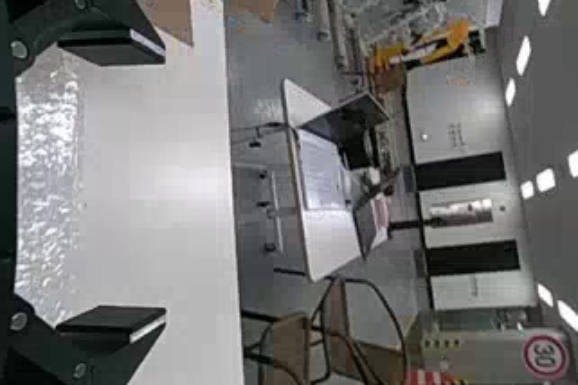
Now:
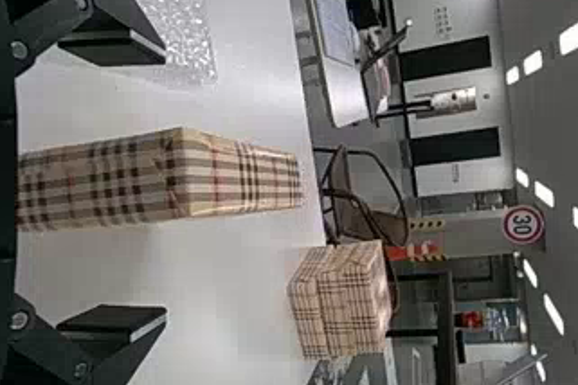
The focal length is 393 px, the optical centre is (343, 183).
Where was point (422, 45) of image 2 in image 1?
[437, 158]
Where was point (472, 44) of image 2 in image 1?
[486, 158]
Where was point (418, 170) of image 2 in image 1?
[434, 280]
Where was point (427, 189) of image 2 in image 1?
[444, 302]
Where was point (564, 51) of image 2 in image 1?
[574, 173]
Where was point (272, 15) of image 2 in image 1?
[202, 231]
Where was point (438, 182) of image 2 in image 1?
[456, 295]
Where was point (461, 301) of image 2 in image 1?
out of view
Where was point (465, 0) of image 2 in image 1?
[477, 120]
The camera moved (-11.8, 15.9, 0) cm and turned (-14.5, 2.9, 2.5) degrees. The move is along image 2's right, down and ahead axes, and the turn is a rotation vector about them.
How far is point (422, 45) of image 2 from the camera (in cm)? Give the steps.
Match in image 1: (437, 158)
Lens distortion: small
Without the rotation = (437, 158) rotated by (14.5, -2.9, -2.5) degrees = (417, 51)
Disparity in y = 51 - 45 = 6 px, too small to triangulate
Estimated depth: about 788.9 cm
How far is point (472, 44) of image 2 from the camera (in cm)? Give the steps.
Match in image 1: (486, 158)
Lens distortion: small
Without the rotation = (486, 158) rotated by (14.5, -2.9, -2.5) degrees = (467, 49)
Disparity in x = 467 - 472 = -5 px, too small to triangulate
Estimated depth: about 768.8 cm
